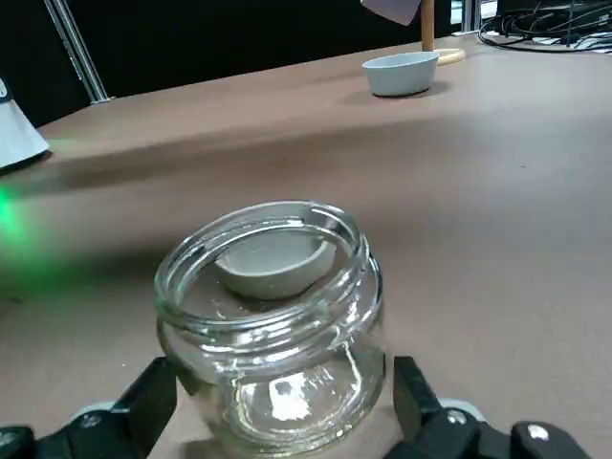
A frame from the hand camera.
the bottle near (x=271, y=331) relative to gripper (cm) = left 0 / up 3 / back 4
